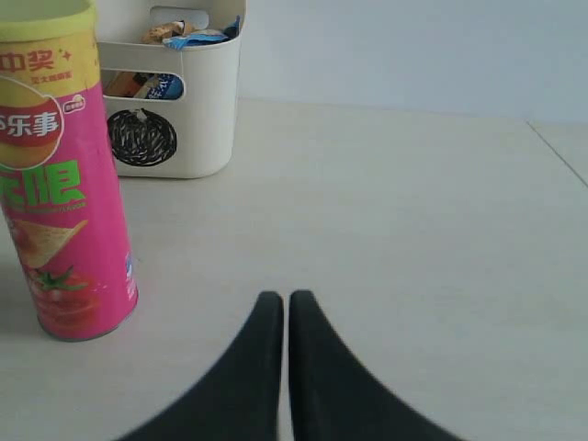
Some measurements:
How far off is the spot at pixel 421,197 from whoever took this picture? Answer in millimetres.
Estimated at 486 mm.

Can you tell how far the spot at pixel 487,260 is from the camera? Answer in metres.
I'd say 0.410 m.

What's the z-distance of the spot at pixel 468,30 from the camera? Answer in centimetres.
Close to 59.4 cm.

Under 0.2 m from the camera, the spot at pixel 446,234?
no

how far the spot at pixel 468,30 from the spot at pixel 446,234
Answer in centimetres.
That's roughly 30.9 cm.

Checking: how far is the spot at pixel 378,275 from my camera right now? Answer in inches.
Around 15.1 in.

